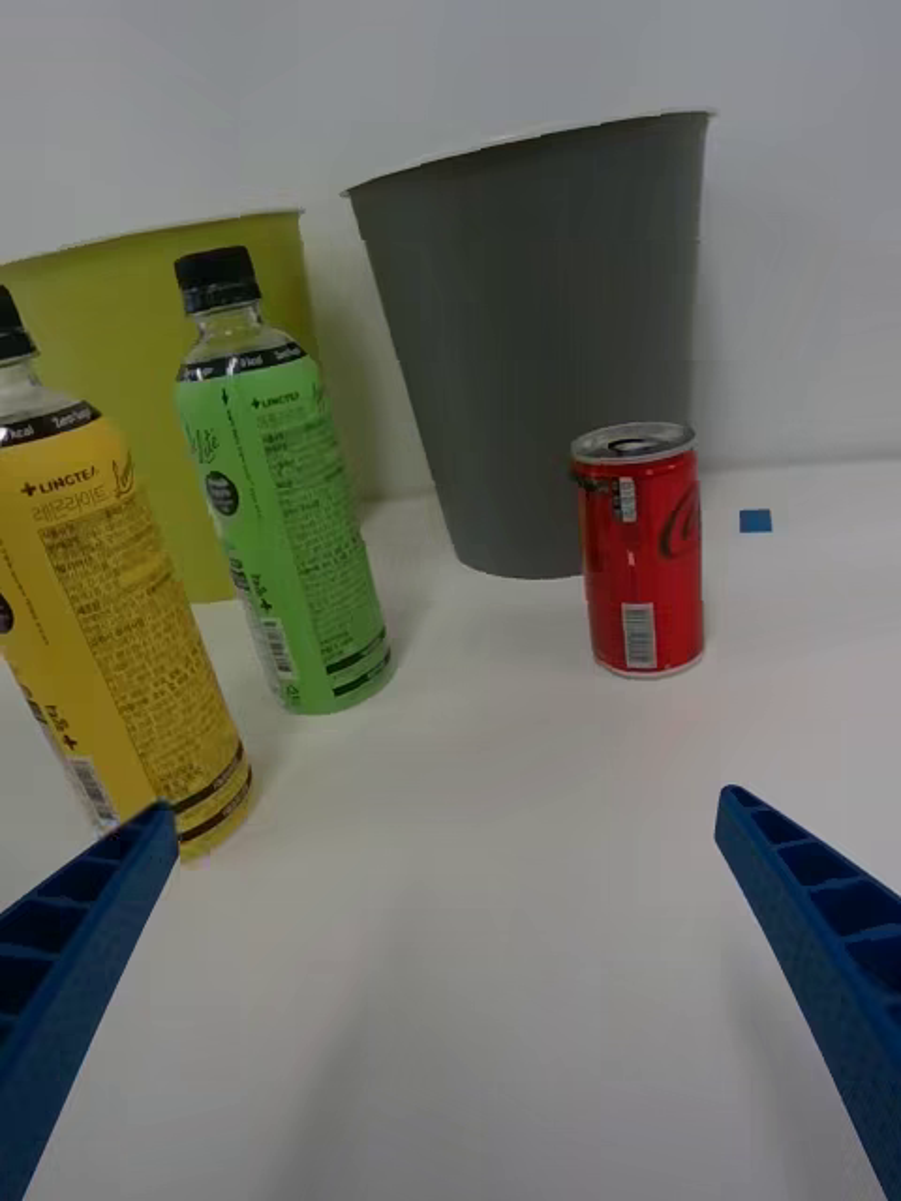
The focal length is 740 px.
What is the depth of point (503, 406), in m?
0.399
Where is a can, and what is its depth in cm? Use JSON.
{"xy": [641, 547], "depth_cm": 30.4}
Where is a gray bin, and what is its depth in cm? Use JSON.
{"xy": [543, 336], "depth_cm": 37.6}
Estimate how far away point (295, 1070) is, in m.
0.201
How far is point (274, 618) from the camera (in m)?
0.333
